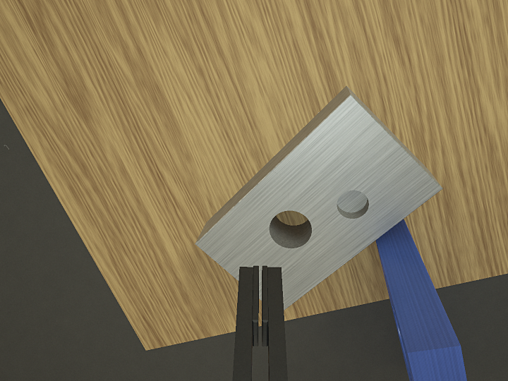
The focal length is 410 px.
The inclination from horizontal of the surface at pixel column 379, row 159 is 0 deg.
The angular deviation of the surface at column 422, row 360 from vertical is 90 deg.
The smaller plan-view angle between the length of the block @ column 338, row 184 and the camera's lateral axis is 47 deg.
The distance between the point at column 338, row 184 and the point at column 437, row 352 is 11.1 cm.
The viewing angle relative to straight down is 24 deg.
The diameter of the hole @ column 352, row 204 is 2.0 cm.
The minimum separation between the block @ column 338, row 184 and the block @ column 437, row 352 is 0.6 cm.
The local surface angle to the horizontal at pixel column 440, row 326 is 90 deg.
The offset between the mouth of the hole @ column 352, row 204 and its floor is 0.9 cm.
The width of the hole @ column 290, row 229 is 2.9 cm.
